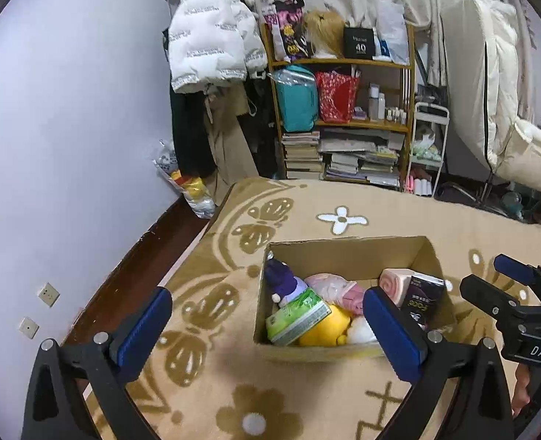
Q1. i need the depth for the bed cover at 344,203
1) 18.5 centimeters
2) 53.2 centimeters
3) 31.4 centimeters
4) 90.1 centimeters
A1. 2)

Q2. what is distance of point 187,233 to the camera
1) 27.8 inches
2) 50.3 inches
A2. 2)

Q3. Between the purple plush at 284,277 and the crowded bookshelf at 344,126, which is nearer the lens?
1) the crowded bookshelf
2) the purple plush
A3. 2)

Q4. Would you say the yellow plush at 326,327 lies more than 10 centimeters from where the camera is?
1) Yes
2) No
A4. 1)

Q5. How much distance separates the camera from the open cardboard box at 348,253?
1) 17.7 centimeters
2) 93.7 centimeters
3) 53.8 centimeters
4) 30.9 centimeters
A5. 4)

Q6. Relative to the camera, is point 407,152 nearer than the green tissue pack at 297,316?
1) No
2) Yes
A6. 1)

